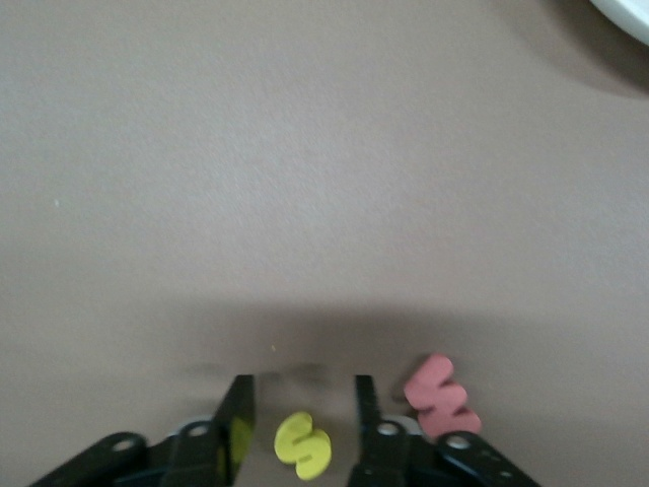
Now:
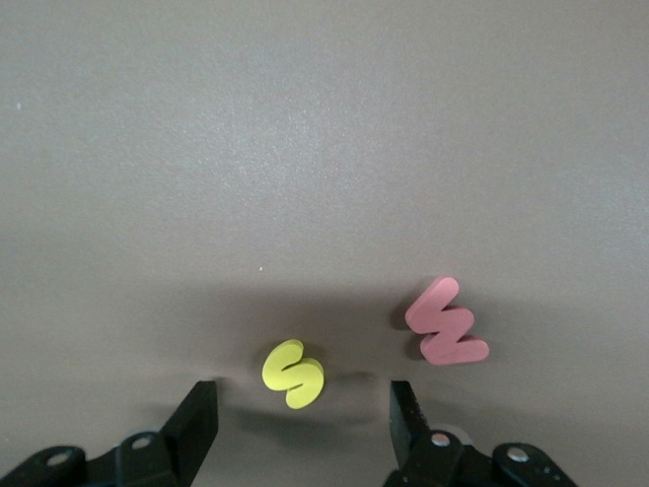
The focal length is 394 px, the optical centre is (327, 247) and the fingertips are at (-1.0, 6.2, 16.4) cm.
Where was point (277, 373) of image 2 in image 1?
[289, 447]
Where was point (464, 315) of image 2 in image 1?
[458, 392]
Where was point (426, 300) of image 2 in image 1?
[423, 378]
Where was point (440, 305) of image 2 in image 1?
[436, 383]
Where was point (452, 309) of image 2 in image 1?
[447, 387]
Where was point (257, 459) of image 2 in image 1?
out of view
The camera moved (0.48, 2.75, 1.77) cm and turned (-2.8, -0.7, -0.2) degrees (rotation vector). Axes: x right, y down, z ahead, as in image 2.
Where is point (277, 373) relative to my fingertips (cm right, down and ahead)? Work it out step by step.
Match in image 1: (289, 447)
Lens distortion: small
Without the rotation = (289, 447) rotated by (2.8, 0.7, 0.2) degrees = (294, 423)
Parallax in y = 423 - 373 = 50 px
Pixels from centre = 423 - 247 = 176 px
Depth = (focal length * move down - pixels from centre * move ahead) / parallax = (394 * 2.75 - 176 * 1.77) / 50 = (1083.5 - 311.52) / 50 = 771.98 / 50 = 15.4 cm
Right of the camera = (x - centre x) * depth / focal length = (277 - 327) * 15.4 / 394 = -2.0 cm
Down from the camera = (y - centre y) * depth / focal length = (373 - 247) * 15.4 / 394 = 4.9 cm
From the fingertips = (right, down, depth) - fingertips = (-2.0, 4.9, 15.4) - (-1.0, 6.2, 16.4) = (-1.0, -1.3, -1.0) cm
Between the fingers? maybe
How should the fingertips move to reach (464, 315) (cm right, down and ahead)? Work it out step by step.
Match in image 1: (458, 392)
Lens distortion: small
Without the rotation = (458, 392) rotated by (2.8, 0.7, 0.2) degrees = (461, 372)
Parallax in y = 372 - 315 = 57 px
Pixels from centre = 372 - 247 = 125 px
Depth = (focal length * move down - pixels from centre * move ahead) / parallax = (394 * 2.75 - 125 * 1.77) / 57 = (1083.5 - 221.25) / 57 = 862.25 / 57 = 15.1 cm
Right of the camera = (x - centre x) * depth / focal length = (464 - 327) * 15.1 / 394 = 5.3 cm
Down from the camera = (y - centre y) * depth / focal length = (315 - 247) * 15.1 / 394 = 2.6 cm
From the fingertips = (right, down, depth) - fingertips = (5.3, 2.6, 15.1) - (-1.0, 6.2, 16.4) = (6.3, -3.6, -1.3) cm
Between the fingers? no
